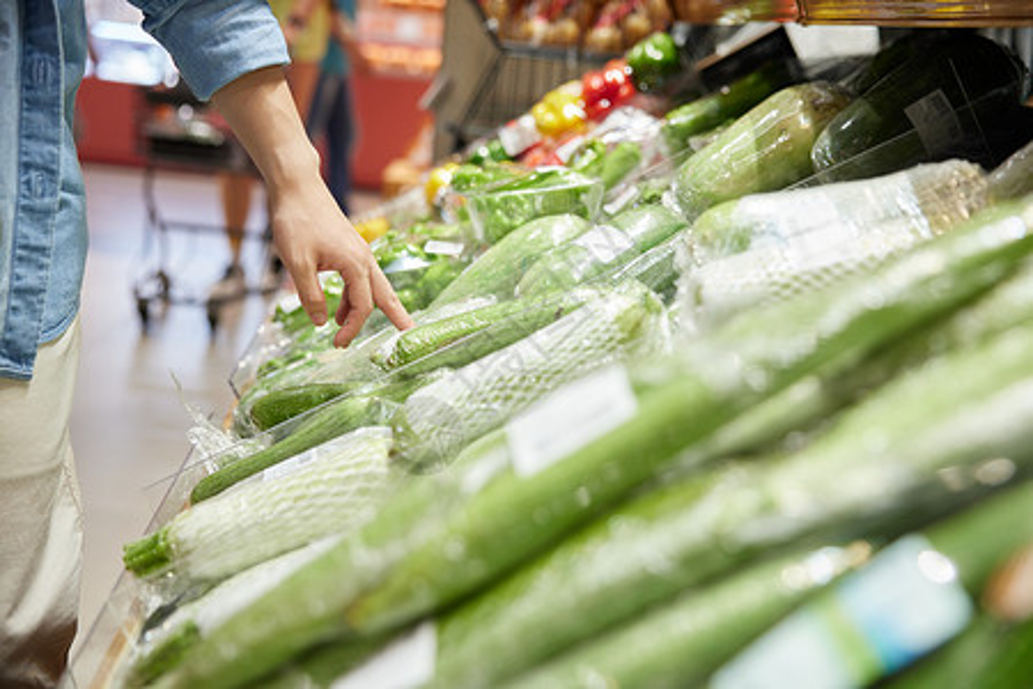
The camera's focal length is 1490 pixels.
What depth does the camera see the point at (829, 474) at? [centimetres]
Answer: 98 cm.
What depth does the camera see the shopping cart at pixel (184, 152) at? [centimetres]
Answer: 485 cm.
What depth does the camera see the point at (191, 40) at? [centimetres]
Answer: 153 cm.
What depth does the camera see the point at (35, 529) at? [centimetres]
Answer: 151 cm.
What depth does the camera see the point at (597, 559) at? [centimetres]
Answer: 101 cm.
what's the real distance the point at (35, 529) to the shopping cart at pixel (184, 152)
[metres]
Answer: 3.49 m.
